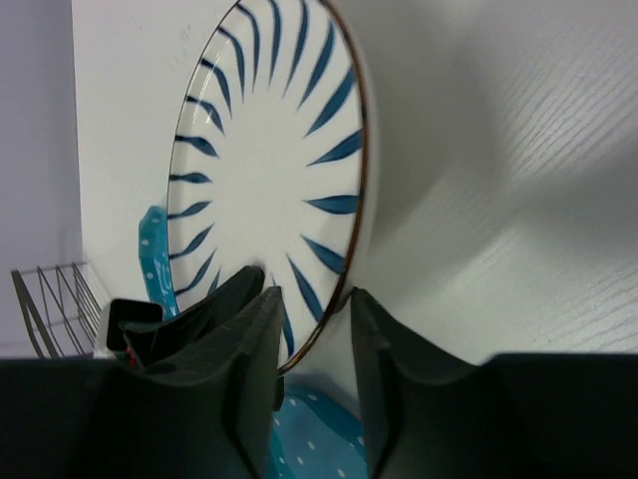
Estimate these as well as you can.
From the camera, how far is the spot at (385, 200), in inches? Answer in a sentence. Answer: The range from the camera to the spot at (385, 200) is 8.3 in.
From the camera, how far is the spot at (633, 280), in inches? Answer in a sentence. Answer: The range from the camera to the spot at (633, 280) is 5.6 in.
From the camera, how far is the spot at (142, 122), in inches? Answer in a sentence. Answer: The range from the camera to the spot at (142, 122) is 15.7 in.
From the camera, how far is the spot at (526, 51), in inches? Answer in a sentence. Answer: The range from the camera to the spot at (526, 51) is 5.7 in.
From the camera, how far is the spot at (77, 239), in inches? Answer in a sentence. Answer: The range from the camera to the spot at (77, 239) is 30.0 in.
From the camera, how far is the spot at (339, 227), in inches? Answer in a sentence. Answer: The range from the camera to the spot at (339, 227) is 6.7 in.
